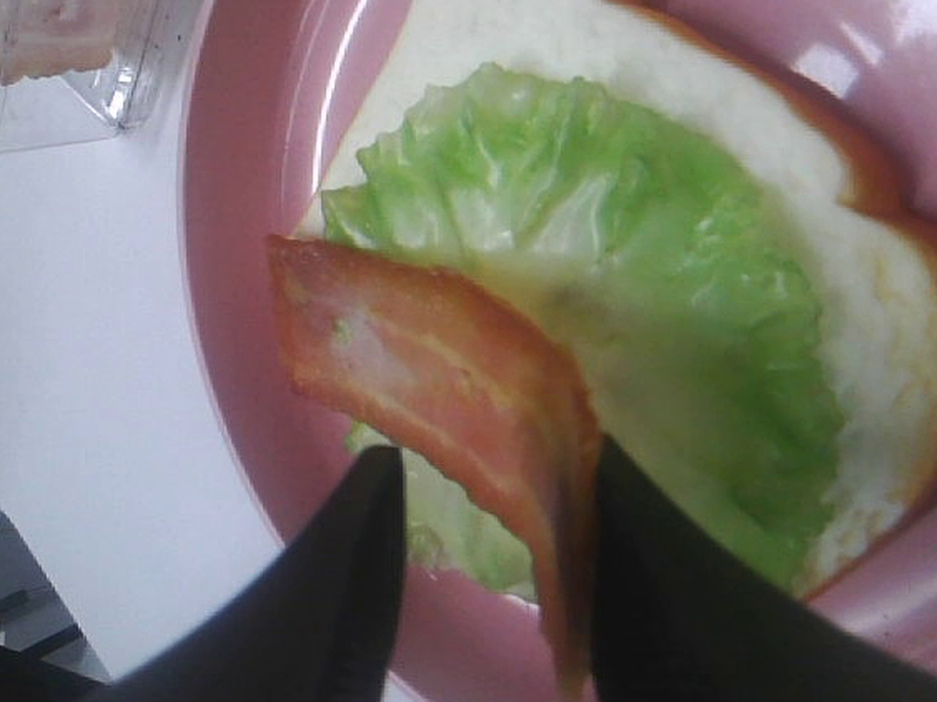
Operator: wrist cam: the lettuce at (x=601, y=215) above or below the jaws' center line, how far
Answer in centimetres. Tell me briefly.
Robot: It's 3.2 cm up.
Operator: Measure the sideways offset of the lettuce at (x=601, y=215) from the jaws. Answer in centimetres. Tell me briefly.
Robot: 2.3 cm to the right.
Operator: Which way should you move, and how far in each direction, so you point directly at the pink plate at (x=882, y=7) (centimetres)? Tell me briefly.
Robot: Approximately 6.8 cm to the right and 6.5 cm up.
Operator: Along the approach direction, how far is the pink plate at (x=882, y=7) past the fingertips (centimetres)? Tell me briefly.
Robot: The pink plate at (x=882, y=7): 4.2 cm.
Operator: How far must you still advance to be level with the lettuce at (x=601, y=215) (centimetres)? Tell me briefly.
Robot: About 3.7 cm along the axis.
